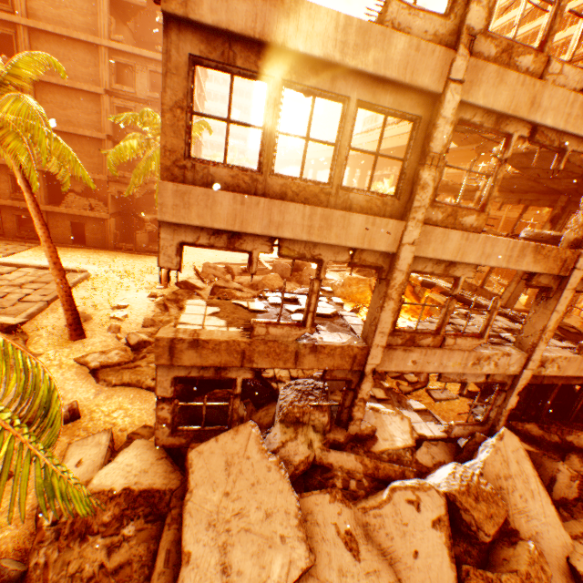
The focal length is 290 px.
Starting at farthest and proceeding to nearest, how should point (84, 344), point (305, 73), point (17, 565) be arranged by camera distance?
point (84, 344), point (17, 565), point (305, 73)

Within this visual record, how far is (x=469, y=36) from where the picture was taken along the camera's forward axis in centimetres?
511

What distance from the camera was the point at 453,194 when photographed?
1980 centimetres

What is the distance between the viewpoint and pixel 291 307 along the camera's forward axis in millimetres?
8641

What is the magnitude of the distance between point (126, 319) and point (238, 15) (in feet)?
42.2

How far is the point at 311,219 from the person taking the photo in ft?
18.7

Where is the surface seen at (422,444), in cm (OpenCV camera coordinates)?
(390, 458, 870)

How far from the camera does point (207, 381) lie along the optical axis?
8617 mm

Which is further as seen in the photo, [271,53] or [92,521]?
[92,521]

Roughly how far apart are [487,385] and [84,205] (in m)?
30.7

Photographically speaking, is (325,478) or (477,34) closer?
(477,34)

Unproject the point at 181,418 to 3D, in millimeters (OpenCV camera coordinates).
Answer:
(-3427, 3968, 9102)

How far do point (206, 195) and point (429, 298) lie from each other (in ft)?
36.7

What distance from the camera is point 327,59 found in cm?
483

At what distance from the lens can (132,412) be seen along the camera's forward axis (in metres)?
9.05

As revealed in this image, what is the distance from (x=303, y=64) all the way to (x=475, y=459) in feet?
33.5

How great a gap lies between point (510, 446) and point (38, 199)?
33.0 metres

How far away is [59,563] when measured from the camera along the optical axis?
17.7ft

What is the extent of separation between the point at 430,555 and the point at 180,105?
975cm

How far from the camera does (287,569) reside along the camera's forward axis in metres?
4.87

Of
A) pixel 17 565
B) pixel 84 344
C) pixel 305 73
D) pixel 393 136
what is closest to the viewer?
pixel 305 73

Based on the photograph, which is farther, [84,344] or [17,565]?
[84,344]

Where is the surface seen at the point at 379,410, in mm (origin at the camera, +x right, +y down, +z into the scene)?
(2778, 3756, 9211)
